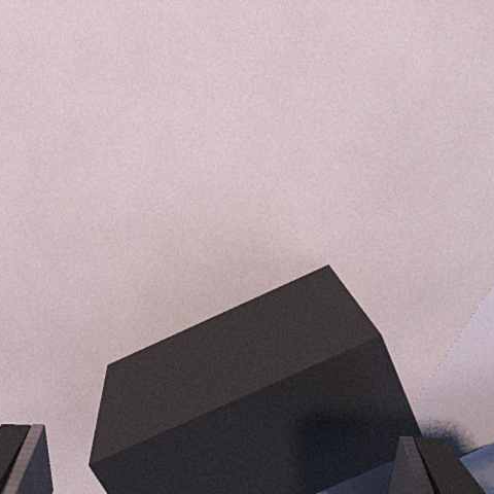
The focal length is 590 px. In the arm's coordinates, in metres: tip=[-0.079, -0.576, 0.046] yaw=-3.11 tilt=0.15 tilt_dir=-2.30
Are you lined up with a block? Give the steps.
Block: pixel (255, 400)
Going straight down, the gripper lands at: (216, 429)
Error right in the picture ≈ 0.007 m
Error up in the picture ≈ 0.006 m
Picture right, in the arm's axes = (cos(yaw), sin(yaw)) = (cos(-3.11), sin(-3.11)) = (-1.000, -0.032)
Picture up, in the arm's axes = (-sin(yaw), cos(yaw)) = (0.032, -1.000)
Move = error right × picture right + error up × picture up = 0.007 × (-1.000, -0.032) + 0.006 × (0.032, -1.000) = (-0.007, -0.006) m
Target = tip + move = (-0.079, -0.576) + (-0.007, -0.006) = (-0.086, -0.582) m
Length of the move = √((-0.007)² + (-0.006)²) = 0.009 m
Lined up (within 0.02 m)? 0.009 < 0.02, so yes
